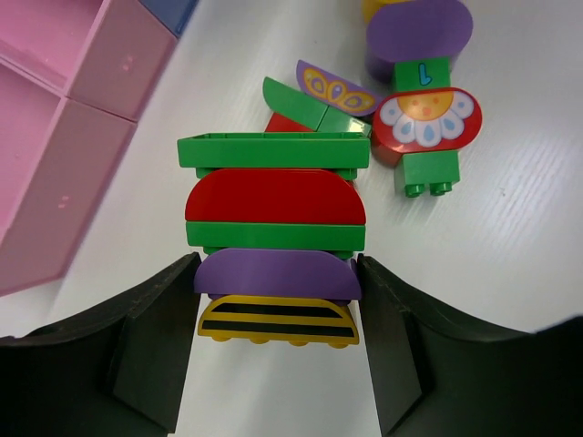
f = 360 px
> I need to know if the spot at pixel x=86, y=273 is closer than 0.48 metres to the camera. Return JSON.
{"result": true}
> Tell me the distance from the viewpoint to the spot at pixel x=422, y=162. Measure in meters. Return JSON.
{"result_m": 0.211}
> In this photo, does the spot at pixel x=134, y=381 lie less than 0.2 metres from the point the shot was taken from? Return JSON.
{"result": true}
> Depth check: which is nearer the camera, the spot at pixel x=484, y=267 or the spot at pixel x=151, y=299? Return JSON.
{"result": "spot at pixel x=151, y=299"}
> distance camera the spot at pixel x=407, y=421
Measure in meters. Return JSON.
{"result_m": 0.084}
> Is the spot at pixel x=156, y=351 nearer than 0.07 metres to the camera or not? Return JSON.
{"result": false}
